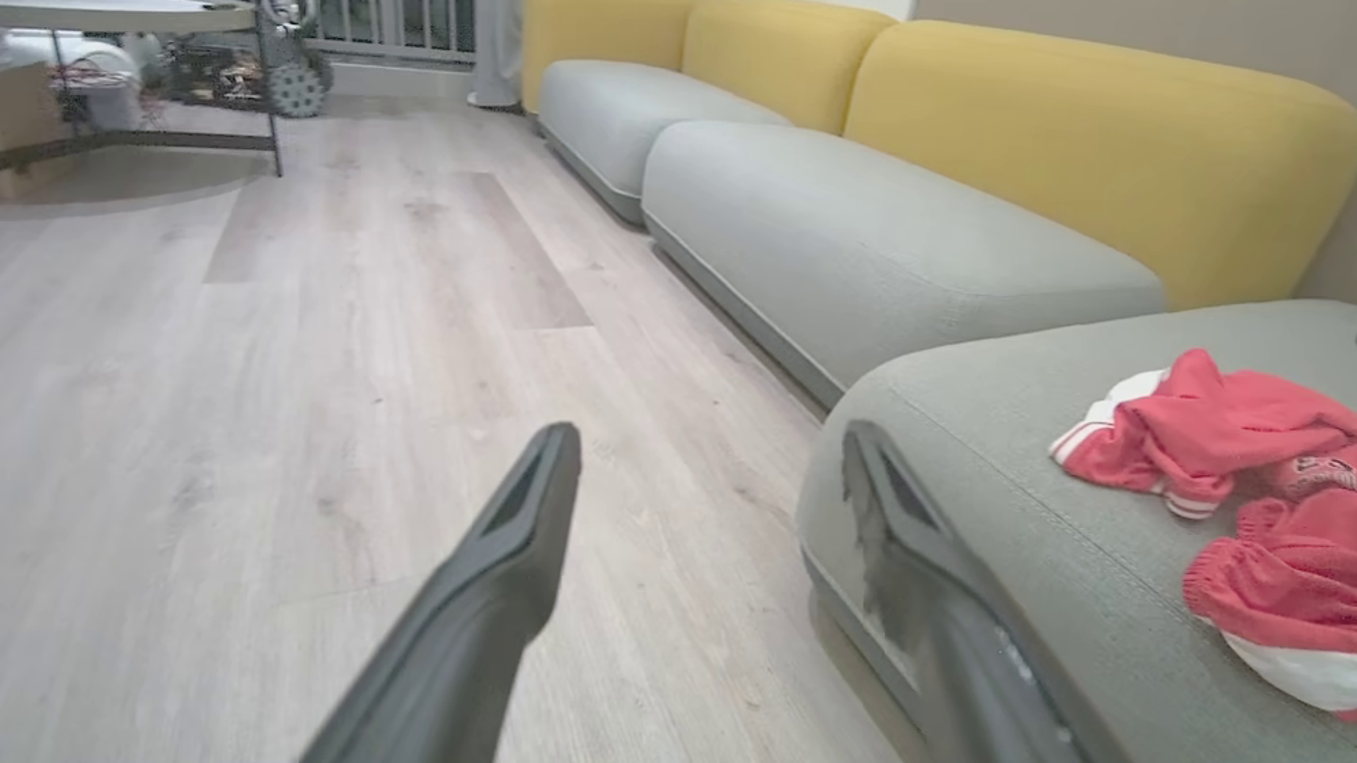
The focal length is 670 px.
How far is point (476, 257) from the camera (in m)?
1.611
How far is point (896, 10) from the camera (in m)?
2.140
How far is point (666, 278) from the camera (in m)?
1.668
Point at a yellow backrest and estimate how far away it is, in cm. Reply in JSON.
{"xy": [1188, 156], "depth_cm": 112.8}
